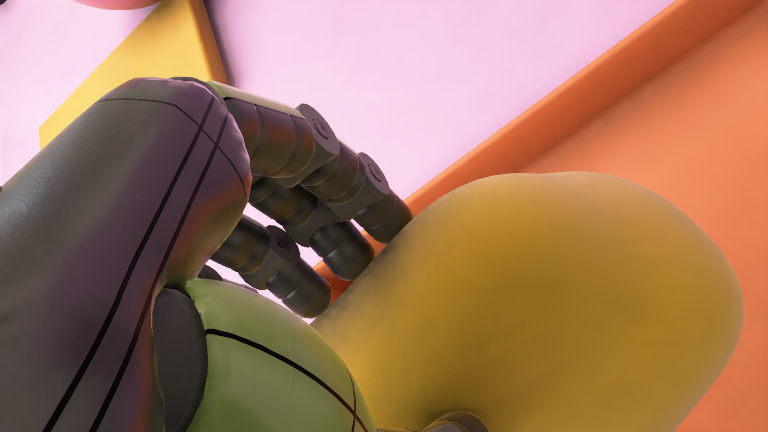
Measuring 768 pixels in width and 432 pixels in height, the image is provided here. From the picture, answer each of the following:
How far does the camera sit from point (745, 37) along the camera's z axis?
1.140 feet

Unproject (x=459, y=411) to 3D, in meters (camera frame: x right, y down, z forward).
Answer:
(0.019, 0.048, 0.179)

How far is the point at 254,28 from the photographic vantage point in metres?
0.590

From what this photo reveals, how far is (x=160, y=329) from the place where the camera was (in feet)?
0.310

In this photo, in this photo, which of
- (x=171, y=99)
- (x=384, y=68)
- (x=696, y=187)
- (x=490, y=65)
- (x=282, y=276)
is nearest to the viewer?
(x=171, y=99)

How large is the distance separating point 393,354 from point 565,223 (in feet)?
0.176

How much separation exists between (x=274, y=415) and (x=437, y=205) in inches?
4.07

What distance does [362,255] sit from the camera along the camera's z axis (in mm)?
212

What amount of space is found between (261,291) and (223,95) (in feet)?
1.182

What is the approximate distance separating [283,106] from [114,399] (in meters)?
0.102

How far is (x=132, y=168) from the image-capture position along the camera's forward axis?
0.107 meters

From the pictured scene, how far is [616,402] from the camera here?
195 mm

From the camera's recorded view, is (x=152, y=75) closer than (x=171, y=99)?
No

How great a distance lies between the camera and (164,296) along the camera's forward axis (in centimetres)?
9.9

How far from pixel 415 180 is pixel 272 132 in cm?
29.1

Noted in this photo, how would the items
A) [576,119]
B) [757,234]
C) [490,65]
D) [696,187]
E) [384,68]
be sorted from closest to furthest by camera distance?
1. [757,234]
2. [696,187]
3. [576,119]
4. [490,65]
5. [384,68]

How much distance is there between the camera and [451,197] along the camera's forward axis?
0.634 ft

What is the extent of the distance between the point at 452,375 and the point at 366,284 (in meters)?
0.035

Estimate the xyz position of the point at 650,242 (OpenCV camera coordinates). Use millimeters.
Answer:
(72, 7, 196)

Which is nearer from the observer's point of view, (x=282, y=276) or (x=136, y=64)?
(x=282, y=276)

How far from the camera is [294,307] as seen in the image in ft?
0.700

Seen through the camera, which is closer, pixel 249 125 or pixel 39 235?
pixel 39 235

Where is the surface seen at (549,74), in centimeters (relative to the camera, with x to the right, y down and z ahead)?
(9.4, -8.0, 41.2)
